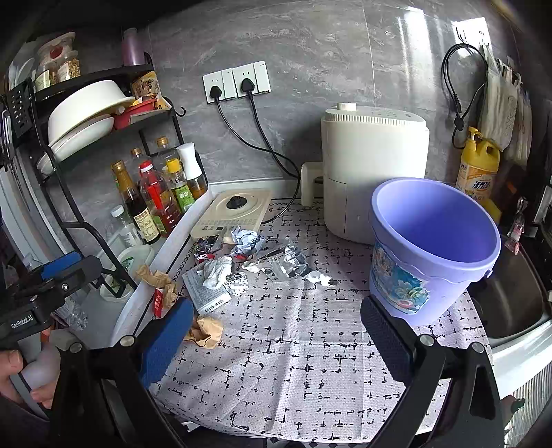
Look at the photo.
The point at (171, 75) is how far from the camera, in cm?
41.7 cm
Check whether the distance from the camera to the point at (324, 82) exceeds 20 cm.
yep
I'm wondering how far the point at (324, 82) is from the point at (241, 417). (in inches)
25.9 in
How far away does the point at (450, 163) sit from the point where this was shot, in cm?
43.3 cm
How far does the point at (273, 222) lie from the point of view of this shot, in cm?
51.6 cm
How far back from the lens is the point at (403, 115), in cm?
28.4 cm
